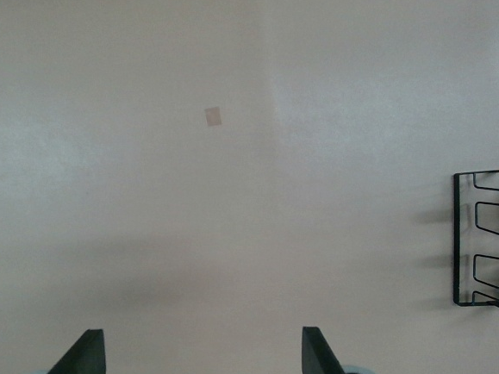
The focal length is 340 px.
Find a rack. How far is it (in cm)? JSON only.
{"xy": [475, 193], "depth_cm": 55.2}
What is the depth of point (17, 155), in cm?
57.3
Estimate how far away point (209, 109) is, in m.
0.554
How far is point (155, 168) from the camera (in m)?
0.567
